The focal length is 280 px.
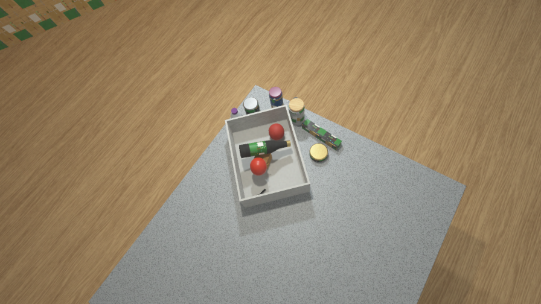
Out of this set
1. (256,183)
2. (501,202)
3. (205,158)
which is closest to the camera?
(256,183)

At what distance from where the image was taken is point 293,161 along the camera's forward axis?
4.336 ft

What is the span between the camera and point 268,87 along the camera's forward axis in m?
2.315

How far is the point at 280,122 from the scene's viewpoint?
141.4 centimetres

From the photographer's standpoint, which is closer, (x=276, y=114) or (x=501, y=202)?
(x=276, y=114)

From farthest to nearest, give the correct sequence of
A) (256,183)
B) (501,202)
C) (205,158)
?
(501,202) > (205,158) > (256,183)

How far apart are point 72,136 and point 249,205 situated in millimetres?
1940

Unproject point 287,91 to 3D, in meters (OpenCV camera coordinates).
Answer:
(0.140, -0.488, 2.275)

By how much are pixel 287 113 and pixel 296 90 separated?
39.99 inches

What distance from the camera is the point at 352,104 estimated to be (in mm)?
2165

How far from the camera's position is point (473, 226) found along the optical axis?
172.8cm

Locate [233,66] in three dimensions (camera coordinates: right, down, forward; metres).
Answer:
(-0.325, -0.752, 2.446)

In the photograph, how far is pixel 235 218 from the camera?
4.089 feet

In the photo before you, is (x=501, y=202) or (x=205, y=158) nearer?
(x=205, y=158)

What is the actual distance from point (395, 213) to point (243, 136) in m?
0.778

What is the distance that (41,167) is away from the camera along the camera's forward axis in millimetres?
2246

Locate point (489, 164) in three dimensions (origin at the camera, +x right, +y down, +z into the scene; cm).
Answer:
(146.5, 8.3, 186.7)

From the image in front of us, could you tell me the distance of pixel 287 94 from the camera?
2266mm

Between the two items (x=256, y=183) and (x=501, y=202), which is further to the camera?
(x=501, y=202)

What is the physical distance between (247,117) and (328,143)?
1.313 ft

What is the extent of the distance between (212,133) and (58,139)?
4.347 feet

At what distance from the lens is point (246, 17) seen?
2668 mm

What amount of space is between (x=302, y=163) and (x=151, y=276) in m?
0.798
